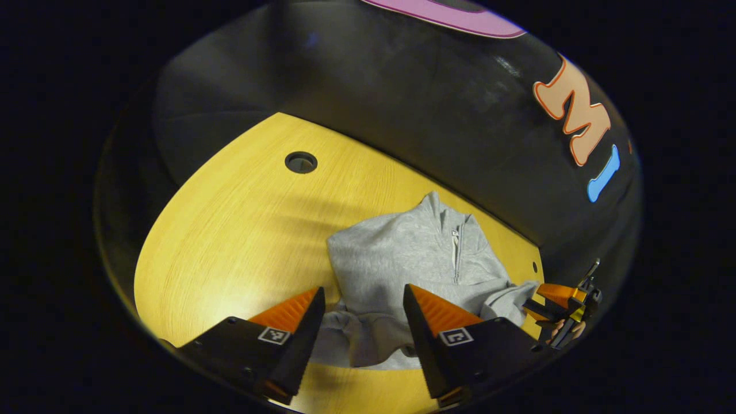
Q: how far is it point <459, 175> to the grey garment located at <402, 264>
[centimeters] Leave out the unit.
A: 26.7
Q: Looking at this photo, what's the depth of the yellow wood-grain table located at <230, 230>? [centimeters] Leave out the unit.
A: 17.4
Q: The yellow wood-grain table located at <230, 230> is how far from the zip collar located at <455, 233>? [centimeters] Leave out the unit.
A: 35.3
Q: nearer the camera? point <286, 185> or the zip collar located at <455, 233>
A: point <286, 185>
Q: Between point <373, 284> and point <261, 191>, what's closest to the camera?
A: point <373, 284>
